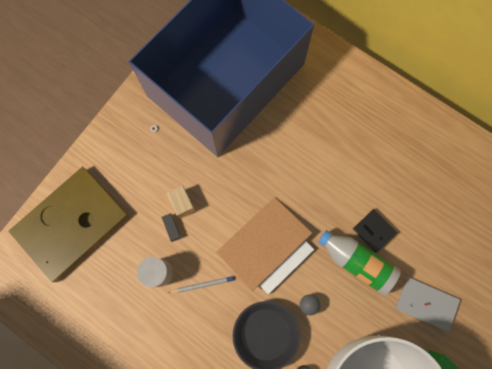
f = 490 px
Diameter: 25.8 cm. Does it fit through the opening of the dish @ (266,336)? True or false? False
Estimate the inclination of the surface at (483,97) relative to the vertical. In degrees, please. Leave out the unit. 0
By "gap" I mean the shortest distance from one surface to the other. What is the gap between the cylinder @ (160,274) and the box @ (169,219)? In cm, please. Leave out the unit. 3.8
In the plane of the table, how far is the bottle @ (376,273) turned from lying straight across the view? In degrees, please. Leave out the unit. 34
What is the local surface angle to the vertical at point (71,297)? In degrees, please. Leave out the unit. 90
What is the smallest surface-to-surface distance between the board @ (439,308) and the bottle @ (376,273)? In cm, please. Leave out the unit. 2.8
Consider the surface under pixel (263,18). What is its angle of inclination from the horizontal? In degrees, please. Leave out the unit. 90
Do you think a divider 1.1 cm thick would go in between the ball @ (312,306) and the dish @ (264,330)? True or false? True
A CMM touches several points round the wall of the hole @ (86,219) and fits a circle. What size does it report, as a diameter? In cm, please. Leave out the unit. 3.2
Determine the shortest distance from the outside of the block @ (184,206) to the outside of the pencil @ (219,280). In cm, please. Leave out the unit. 13.4
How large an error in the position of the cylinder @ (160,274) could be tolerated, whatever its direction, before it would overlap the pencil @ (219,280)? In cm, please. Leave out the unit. 1.5
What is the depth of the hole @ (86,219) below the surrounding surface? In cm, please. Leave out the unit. 2.3
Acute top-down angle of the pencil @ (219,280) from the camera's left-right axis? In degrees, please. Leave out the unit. 12
